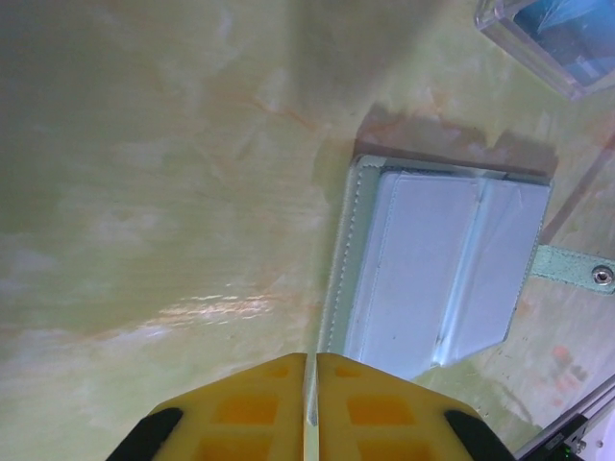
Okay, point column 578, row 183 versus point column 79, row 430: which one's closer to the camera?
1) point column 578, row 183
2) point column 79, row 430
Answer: 2)
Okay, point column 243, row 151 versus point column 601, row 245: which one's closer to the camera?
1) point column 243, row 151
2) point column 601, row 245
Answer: 1)
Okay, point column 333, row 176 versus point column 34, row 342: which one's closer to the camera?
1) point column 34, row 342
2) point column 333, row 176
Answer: 1)
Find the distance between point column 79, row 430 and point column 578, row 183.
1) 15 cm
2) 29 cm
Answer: 2)
